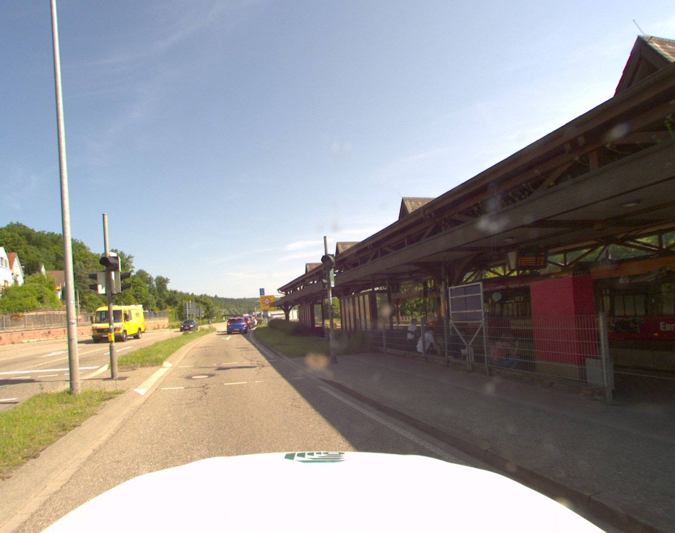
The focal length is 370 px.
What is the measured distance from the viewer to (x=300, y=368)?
33.3 feet

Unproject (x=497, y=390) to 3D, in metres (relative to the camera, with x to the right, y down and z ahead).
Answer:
(2.80, 2.19, 6.55)

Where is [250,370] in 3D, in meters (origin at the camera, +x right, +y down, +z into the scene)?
(-2.48, 2.91, 9.94)

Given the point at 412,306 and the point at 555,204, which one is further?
the point at 412,306

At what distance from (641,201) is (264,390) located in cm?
716

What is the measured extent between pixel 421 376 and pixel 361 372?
1.49m

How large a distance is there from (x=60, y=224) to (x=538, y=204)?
28.4ft

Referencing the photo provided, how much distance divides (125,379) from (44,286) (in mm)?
49672

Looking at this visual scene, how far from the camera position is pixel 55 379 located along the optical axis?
9.39 meters

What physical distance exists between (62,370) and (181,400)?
7718mm

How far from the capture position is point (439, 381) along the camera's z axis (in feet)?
24.3

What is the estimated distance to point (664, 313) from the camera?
13.4 meters

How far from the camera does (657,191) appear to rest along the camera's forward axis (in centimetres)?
593

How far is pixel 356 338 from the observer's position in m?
14.3

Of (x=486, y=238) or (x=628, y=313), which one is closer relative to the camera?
(x=486, y=238)

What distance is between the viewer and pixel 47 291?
1662 inches

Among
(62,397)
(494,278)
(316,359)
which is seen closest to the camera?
(62,397)

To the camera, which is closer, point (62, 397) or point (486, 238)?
point (62, 397)

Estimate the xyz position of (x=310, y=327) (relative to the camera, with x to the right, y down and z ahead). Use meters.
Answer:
(-1.90, 4.09, 24.39)

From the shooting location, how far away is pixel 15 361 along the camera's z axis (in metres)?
14.7

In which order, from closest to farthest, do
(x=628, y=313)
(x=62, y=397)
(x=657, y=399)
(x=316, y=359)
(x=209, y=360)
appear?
(x=657, y=399)
(x=62, y=397)
(x=316, y=359)
(x=209, y=360)
(x=628, y=313)

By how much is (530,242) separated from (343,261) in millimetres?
12681

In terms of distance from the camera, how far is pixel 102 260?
9584mm
